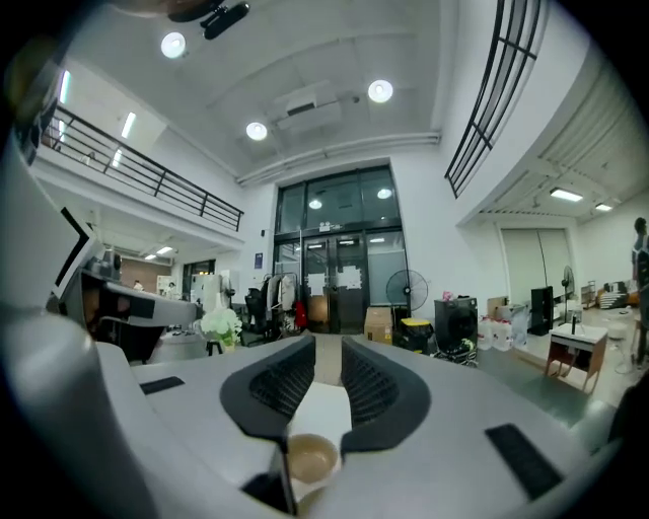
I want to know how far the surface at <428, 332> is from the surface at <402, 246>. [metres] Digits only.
2.170
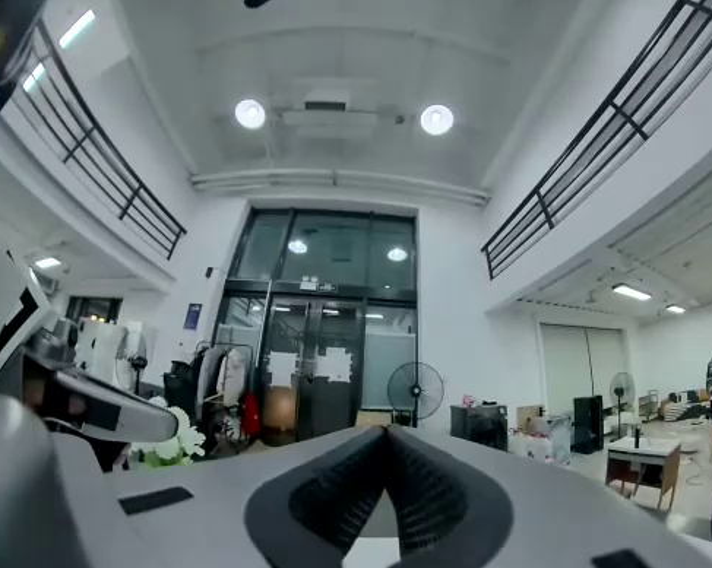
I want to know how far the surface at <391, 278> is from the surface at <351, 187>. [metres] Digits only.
2.244
